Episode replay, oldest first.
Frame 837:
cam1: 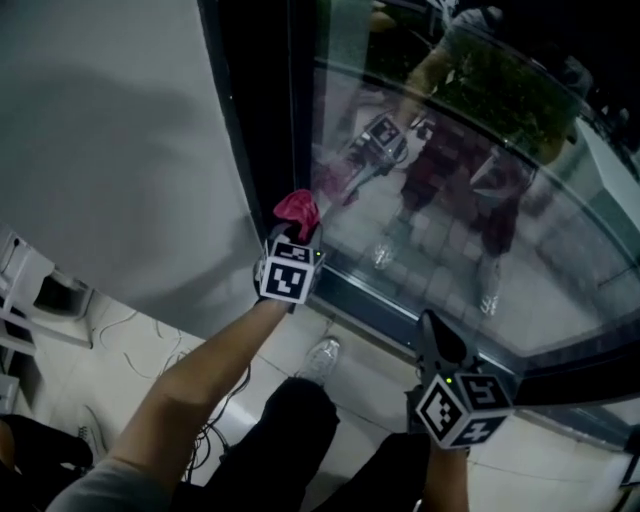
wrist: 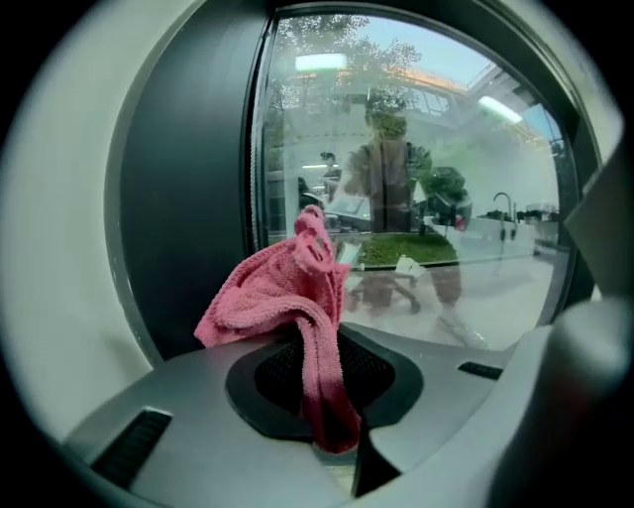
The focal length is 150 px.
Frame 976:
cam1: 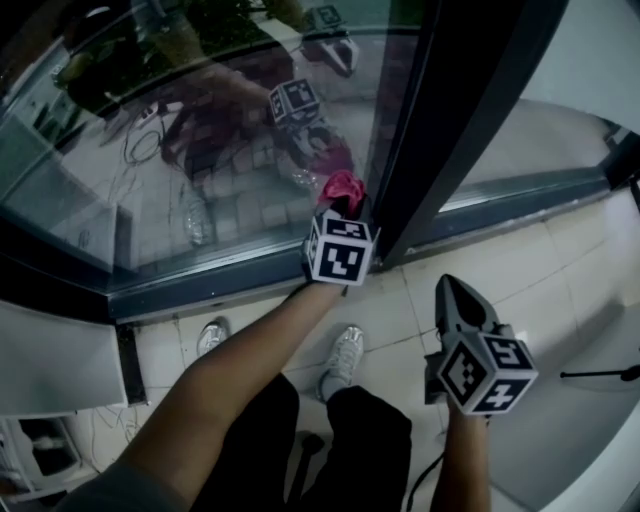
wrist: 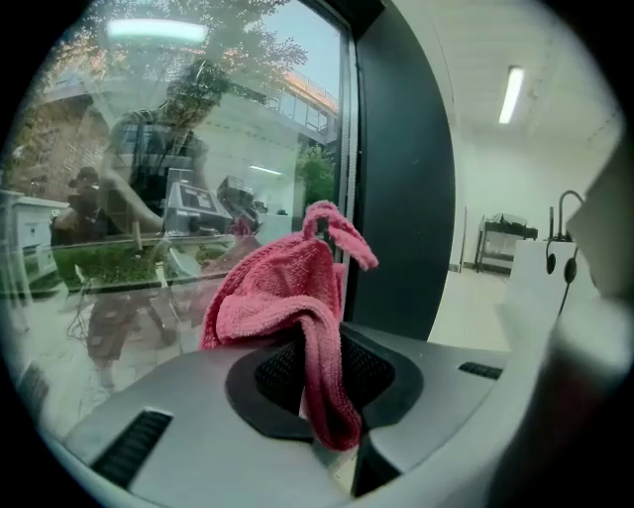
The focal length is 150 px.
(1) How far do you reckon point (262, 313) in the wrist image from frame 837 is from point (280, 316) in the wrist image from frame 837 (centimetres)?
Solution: Point (280, 316) in the wrist image from frame 837 lies at a distance from point (262, 313) in the wrist image from frame 837 of about 1 centimetre.
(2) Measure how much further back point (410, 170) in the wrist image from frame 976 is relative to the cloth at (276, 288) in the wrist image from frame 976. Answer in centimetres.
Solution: Point (410, 170) in the wrist image from frame 976 sits deeper in the scene than the cloth at (276, 288) in the wrist image from frame 976, by 2 centimetres.
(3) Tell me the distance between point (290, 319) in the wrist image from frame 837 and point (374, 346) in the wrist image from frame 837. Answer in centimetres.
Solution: The actual distance between point (290, 319) in the wrist image from frame 837 and point (374, 346) in the wrist image from frame 837 is close to 5 centimetres.
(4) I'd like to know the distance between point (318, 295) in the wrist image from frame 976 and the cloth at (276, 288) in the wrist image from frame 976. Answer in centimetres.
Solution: Point (318, 295) in the wrist image from frame 976 and the cloth at (276, 288) in the wrist image from frame 976 are 3 centimetres apart.
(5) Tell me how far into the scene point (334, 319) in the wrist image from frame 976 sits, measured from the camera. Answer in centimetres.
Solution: From the lens, point (334, 319) in the wrist image from frame 976 is about 9 centimetres away.
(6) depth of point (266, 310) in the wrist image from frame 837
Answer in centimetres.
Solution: The camera sees point (266, 310) in the wrist image from frame 837 at a depth of 8 centimetres.
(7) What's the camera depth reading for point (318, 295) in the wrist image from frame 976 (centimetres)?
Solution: The estimated depth of point (318, 295) in the wrist image from frame 976 from the camera is 10 centimetres.
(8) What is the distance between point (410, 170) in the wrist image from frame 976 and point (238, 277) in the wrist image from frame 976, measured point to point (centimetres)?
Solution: The segment joining point (410, 170) in the wrist image from frame 976 and point (238, 277) in the wrist image from frame 976 has a length of 17 centimetres.
